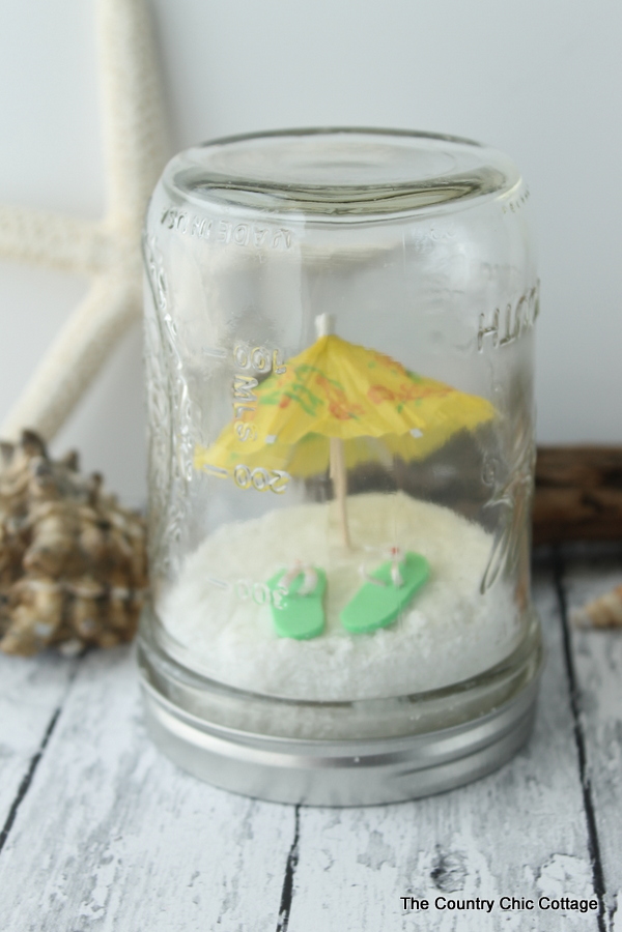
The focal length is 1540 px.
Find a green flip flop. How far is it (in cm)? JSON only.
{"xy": [386, 593], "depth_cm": 33.7}
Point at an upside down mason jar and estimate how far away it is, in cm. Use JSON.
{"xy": [337, 466], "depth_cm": 34.0}
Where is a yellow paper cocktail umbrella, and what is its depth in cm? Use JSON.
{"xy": [341, 414], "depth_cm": 33.2}
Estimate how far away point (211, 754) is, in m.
0.346
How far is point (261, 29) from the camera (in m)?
0.415
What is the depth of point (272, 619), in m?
0.338
